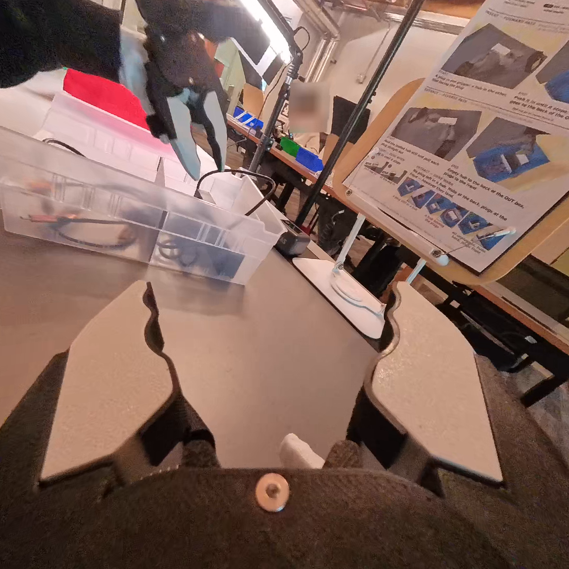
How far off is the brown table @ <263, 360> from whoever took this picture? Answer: 30.5cm
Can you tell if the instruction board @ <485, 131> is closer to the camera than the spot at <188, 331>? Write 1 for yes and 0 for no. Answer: 0
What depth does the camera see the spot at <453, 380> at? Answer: 7.8cm
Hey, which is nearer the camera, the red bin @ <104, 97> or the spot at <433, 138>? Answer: the spot at <433, 138>
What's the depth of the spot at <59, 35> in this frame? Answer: 30.8cm
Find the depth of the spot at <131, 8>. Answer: 450.8cm
